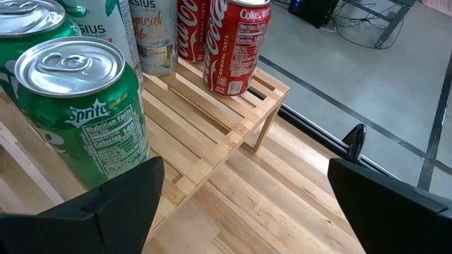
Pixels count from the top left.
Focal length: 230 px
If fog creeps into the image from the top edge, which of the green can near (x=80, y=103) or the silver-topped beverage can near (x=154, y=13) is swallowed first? The silver-topped beverage can.
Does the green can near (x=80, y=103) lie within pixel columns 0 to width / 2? Yes.
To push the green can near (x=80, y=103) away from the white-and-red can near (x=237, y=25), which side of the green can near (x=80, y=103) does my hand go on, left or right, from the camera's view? Right.
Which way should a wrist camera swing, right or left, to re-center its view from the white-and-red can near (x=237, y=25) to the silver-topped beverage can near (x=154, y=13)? Left.
